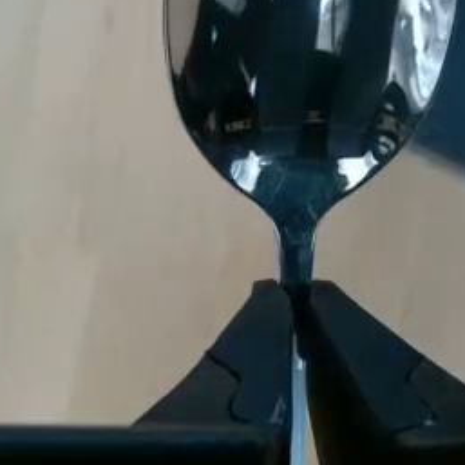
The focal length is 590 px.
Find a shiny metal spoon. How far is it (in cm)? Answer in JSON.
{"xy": [315, 38], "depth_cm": 9.7}
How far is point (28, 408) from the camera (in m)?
0.192
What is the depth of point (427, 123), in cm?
16.6
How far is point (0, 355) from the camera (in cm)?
19.6
